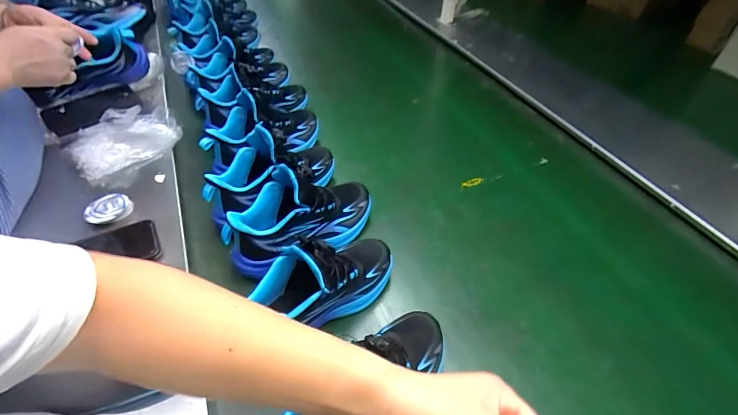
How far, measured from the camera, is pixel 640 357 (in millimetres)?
492

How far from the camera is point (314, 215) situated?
0.55m

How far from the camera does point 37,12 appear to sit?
0.61 meters

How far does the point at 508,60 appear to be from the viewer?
1184 millimetres

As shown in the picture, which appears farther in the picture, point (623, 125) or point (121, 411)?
point (623, 125)

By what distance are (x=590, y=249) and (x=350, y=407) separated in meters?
0.53

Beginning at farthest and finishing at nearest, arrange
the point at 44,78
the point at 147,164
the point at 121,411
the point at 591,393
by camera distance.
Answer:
the point at 147,164
the point at 44,78
the point at 591,393
the point at 121,411

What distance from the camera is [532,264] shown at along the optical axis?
585mm

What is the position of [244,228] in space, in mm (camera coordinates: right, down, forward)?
(-163, 28, 505)

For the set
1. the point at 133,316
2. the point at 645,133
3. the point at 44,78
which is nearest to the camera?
the point at 133,316

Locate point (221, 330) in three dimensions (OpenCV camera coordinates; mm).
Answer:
(-85, 71, 223)

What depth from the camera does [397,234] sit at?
2.068 feet

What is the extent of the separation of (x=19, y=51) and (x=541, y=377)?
78.8cm

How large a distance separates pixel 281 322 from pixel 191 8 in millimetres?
1196

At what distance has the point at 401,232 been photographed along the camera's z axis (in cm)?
63.5

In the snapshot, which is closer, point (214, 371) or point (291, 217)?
point (214, 371)

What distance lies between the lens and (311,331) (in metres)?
0.25

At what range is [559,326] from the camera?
0.51 meters

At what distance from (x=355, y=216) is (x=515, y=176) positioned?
35.2 centimetres

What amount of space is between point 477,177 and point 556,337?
33.7 centimetres

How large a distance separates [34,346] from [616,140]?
1.06m

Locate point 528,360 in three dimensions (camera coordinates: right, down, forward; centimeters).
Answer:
(20.0, 19.2, 48.7)

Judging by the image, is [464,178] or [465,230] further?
[464,178]
